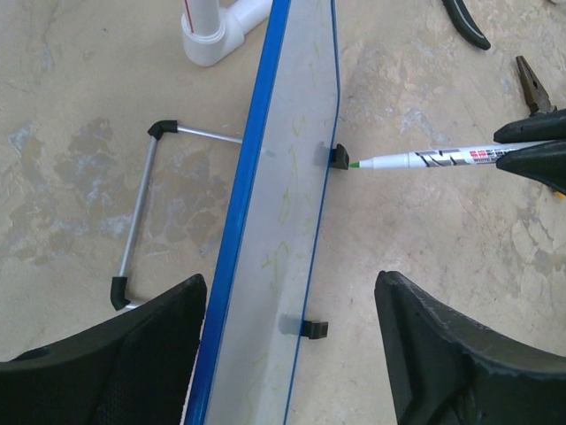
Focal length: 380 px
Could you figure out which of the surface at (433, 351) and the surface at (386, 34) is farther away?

Given the surface at (433, 351) and the surface at (386, 34), the farther one from the lens is the surface at (386, 34).

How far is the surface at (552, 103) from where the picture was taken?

The z-distance from the camera to the surface at (552, 103) is 15.7 in.

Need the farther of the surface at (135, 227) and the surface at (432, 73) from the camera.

Comparing the surface at (135, 227) with the surface at (432, 73), the object at greater depth is the surface at (432, 73).

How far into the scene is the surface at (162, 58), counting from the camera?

The camera sees the surface at (162, 58) at a depth of 13.5 in.

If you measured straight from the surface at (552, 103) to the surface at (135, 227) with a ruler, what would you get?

The vector from the surface at (552, 103) to the surface at (135, 227) has a length of 17.8 in.

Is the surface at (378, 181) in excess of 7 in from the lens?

yes

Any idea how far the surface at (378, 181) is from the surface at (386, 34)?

Between the surface at (378, 181) and the surface at (386, 34), the distance is 6.1 in.

